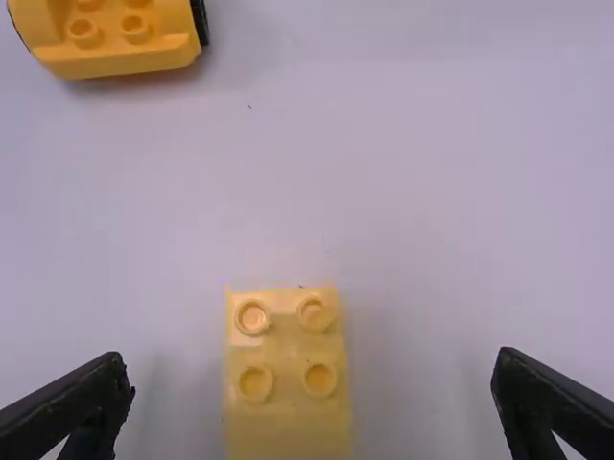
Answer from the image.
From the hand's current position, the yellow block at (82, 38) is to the left.
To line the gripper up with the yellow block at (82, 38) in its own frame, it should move 7 centimeters left and 8 centimeters up.
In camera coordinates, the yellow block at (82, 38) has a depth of 12 centimeters.
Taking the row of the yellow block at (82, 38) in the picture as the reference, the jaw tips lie below it.
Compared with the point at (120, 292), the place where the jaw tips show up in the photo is lower.
